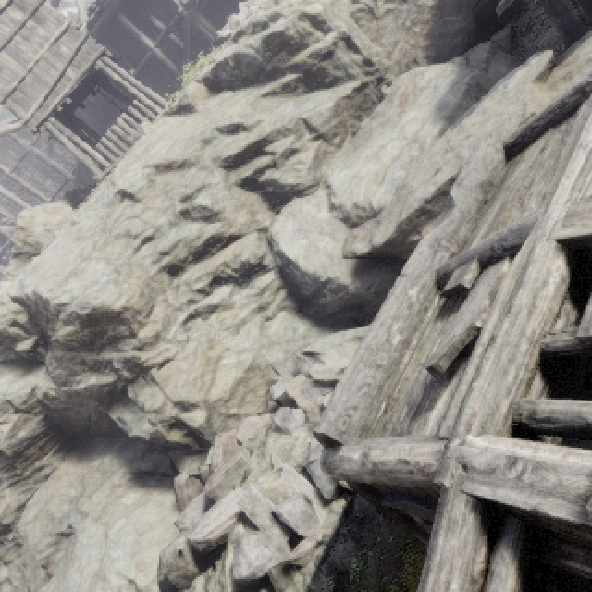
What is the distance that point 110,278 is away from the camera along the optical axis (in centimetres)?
1373

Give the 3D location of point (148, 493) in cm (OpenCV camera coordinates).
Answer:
(-341, 465, 1467)

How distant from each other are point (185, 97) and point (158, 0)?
546 inches

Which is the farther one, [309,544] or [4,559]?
[4,559]

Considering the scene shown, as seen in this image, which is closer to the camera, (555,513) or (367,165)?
(555,513)

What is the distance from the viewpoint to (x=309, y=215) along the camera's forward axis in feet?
45.9

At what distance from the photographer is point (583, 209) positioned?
14.9 feet

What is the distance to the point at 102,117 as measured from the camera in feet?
102

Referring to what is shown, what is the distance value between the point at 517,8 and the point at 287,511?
1589cm

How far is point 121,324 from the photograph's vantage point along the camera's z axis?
1359cm

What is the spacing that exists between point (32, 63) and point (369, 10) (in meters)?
11.6

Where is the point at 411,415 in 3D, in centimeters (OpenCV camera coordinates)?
(108, 108, 538)

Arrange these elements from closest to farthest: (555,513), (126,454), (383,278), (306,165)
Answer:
(555,513) → (383,278) → (306,165) → (126,454)

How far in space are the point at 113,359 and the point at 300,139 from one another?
693 centimetres

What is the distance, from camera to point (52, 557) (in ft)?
51.3

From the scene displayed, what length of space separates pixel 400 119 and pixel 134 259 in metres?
7.20

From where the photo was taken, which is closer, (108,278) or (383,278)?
(383,278)

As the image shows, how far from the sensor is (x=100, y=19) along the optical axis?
26123 millimetres

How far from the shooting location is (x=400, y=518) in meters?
6.39

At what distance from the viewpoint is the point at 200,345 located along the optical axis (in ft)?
44.9

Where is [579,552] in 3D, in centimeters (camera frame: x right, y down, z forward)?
(168, 150, 339)

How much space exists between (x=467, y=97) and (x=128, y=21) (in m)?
18.2

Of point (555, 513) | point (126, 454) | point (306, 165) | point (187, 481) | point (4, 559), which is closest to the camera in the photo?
point (555, 513)
